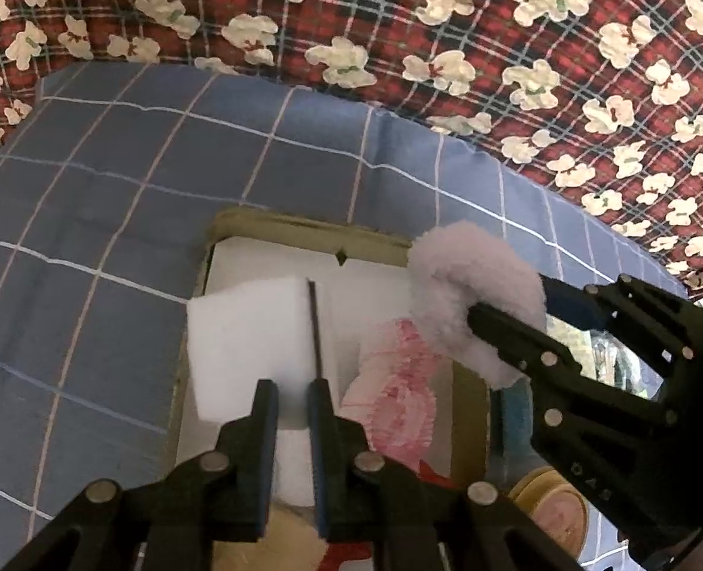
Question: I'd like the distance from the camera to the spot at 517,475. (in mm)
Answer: about 275 mm

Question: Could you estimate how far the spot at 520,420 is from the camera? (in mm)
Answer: about 264 mm

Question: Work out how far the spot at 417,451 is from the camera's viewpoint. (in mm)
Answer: about 184 mm

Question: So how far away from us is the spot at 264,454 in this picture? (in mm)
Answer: about 83 mm

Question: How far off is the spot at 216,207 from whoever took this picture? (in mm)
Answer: about 279 mm

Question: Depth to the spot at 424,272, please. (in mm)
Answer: about 167 mm

